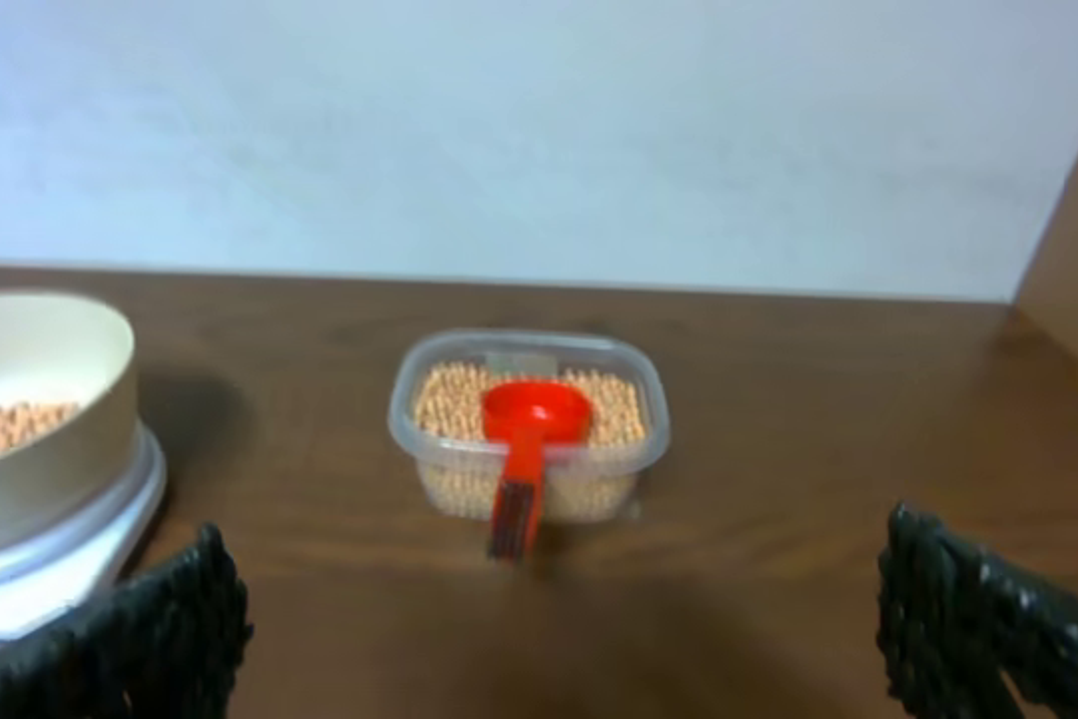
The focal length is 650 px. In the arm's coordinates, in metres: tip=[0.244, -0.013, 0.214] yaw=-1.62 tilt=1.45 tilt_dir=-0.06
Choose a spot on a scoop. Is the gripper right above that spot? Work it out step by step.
Scoop: pixel (538, 412)
Going straight down, the gripper lands: below the picture
Error right in the picture ≈ 0.003 m
Error up in the picture ≈ 0.250 m
Picture right, in the arm's axes = (cos(yaw), sin(yaw)) = (cos(-1.62), sin(-1.62)) = (-0.049, -0.999)
Picture up, in the arm's axes = (-sin(yaw), cos(yaw)) = (0.999, -0.049)
Move = error right × picture right + error up × picture up = 0.003 × (-0.049, -0.999) + 0.250 × (0.999, -0.049) = (0.250, -0.015) m
New position = tip + move = (0.244, -0.013) + (0.250, -0.015) = (0.494, -0.028) m
Length of the move = √(0.250² + (-0.015)²) = 0.250 m
Lined up (within 0.02 m)? 0.250 ≥ 0.02, so no
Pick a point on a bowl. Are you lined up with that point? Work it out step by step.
Bowl: pixel (14, 348)
Going straight down, the gripper lands: below the picture
Error right in the picture ≈ -0.306 m
Error up in the picture ≈ 0.259 m
Picture right, in the arm's axes = (cos(yaw), sin(yaw)) = (cos(-1.62), sin(-1.62)) = (-0.049, -0.999)
Picture up, in the arm's axes = (-sin(yaw), cos(yaw)) = (0.999, -0.049)
Move = error right × picture right + error up × picture up = -0.306 × (-0.049, -0.999) + 0.259 × (0.999, -0.049) = (0.274, 0.293) m
New position = tip + move = (0.244, -0.013) + (0.274, 0.293) = (0.518, 0.280) m
Length of the move = √(0.274² + 0.293²) = 0.401 m
Lined up (within 0.02 m)? 0.401 ≥ 0.02, so no
